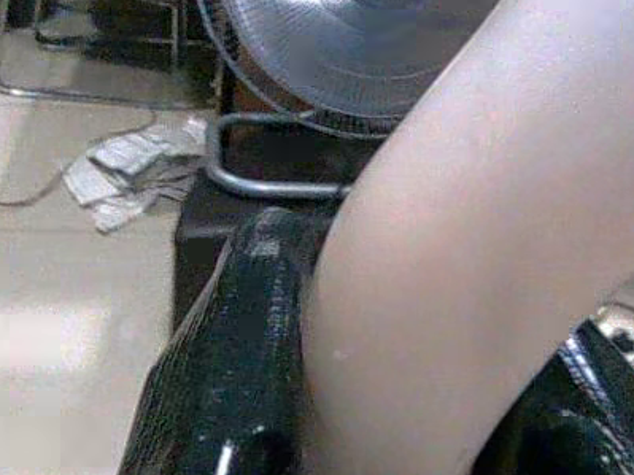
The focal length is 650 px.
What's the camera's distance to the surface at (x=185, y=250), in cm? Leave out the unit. 77.6
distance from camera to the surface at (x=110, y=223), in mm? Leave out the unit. 1198
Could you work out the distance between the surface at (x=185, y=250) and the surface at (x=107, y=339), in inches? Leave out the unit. 11.7
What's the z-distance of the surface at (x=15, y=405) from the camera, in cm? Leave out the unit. 88.2
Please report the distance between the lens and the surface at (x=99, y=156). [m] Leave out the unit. 1.272
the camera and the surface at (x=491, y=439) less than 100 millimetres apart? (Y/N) Y.
